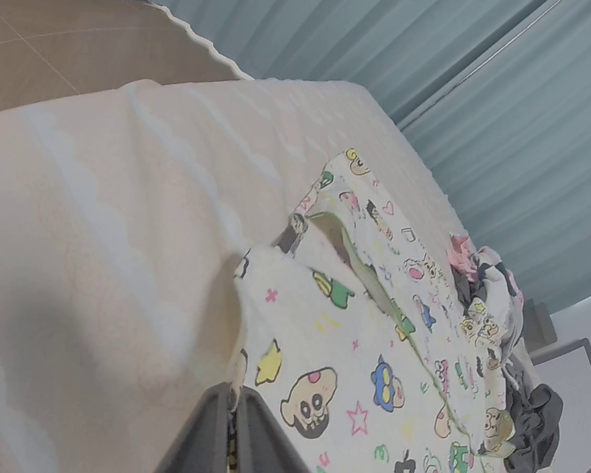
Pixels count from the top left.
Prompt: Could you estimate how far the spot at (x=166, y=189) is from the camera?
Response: I'd say 5.8 inches.

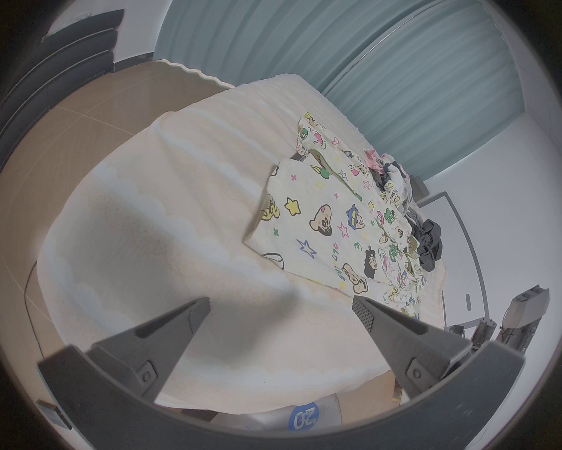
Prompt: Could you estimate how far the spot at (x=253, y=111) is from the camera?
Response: I'd say 9.4 inches.

